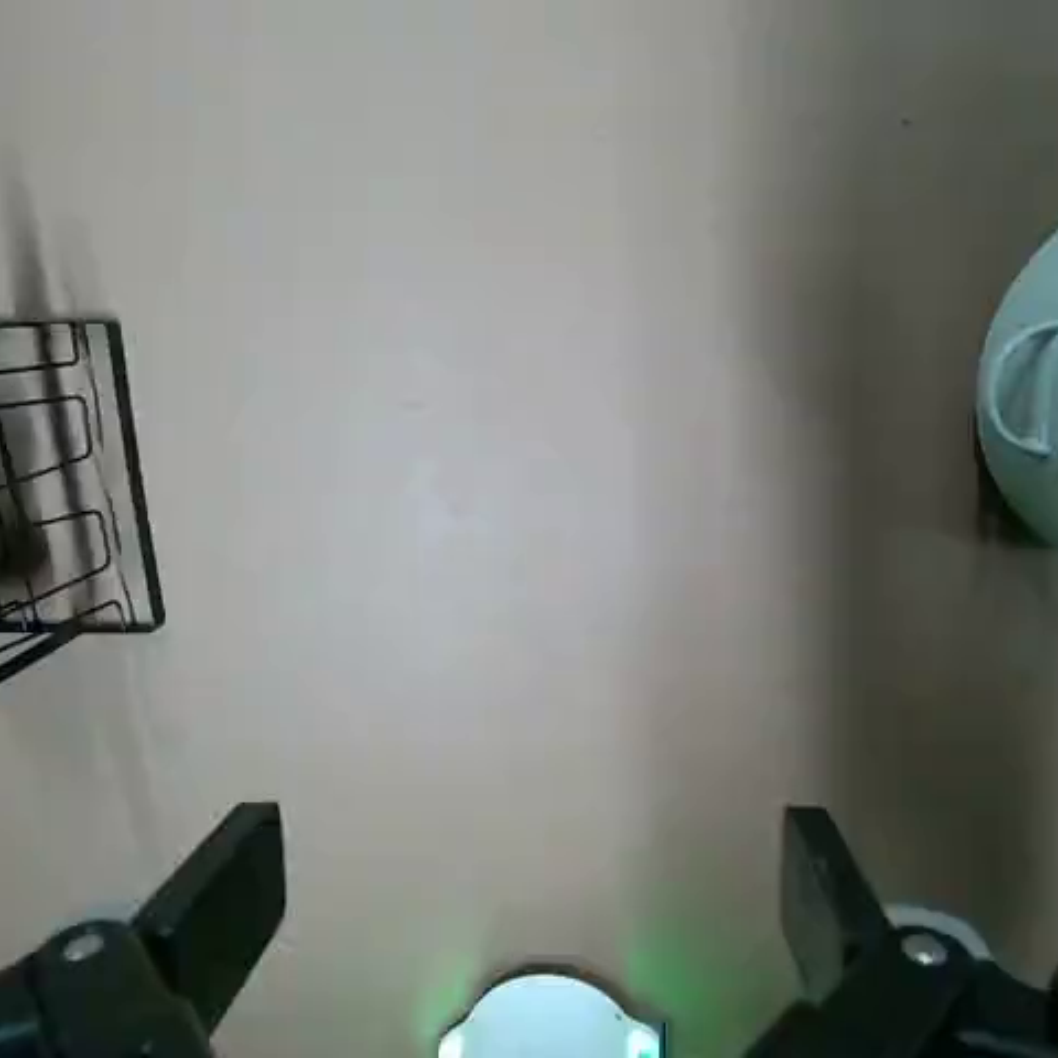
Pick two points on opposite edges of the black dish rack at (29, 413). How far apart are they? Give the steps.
Actual size ≈ 24.8 cm
Edge pixels: (19, 320), (19, 671)
Size in the image = 671 - 320 = 351 px
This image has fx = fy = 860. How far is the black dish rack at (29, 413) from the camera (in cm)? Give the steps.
Distance from the camera = focal length · actual size / size in the image = 860 · 24.8 / 351 = 60.8 cm
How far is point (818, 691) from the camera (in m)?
0.639
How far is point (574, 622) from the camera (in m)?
0.633
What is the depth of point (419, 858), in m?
0.694
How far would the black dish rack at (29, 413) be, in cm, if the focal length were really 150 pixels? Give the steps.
Distance from the camera = focal length · actual size / size in the image = 150 · 24.8 / 351 = 10.6 cm
